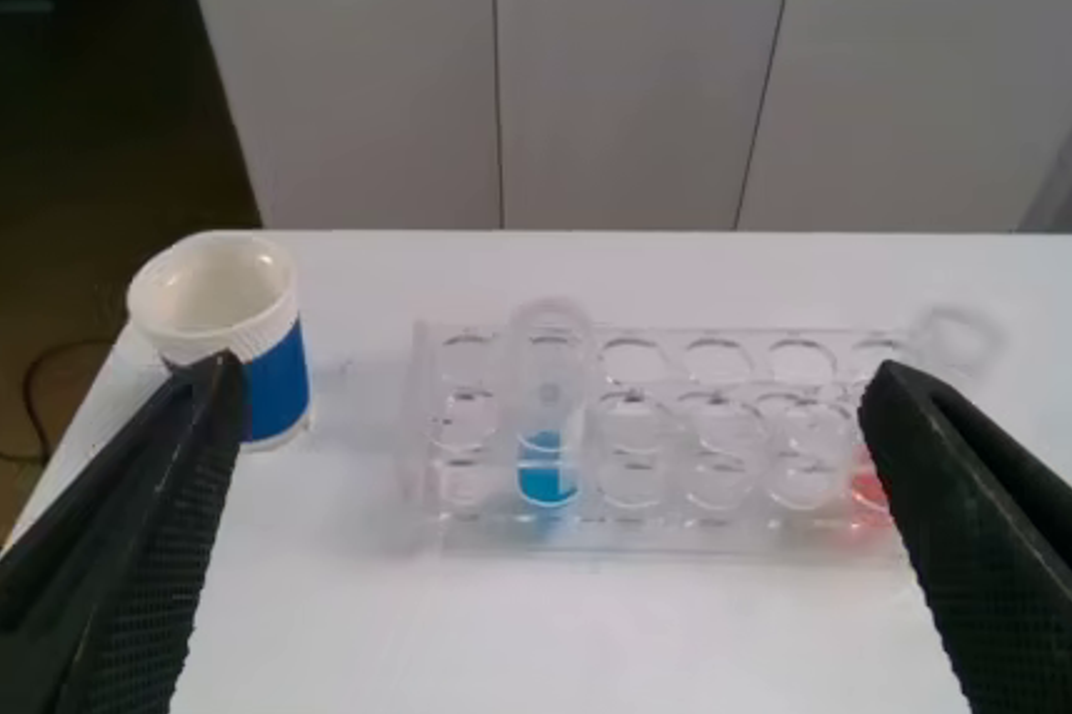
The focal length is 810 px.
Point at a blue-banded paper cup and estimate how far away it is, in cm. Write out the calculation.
Position in the image: (211, 298)
Edges: (173, 247), (309, 400)
Size in the image = sqrt((309 - 173)^2 + (400 - 247)^2) = 205 px
Physical size: about 9.9 cm
Depth = focal length * physical size / size in the image = 810 * 9.9 / 205 = 39.1 cm
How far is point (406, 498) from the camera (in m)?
0.396
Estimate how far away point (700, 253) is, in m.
0.509
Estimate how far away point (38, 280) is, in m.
1.787
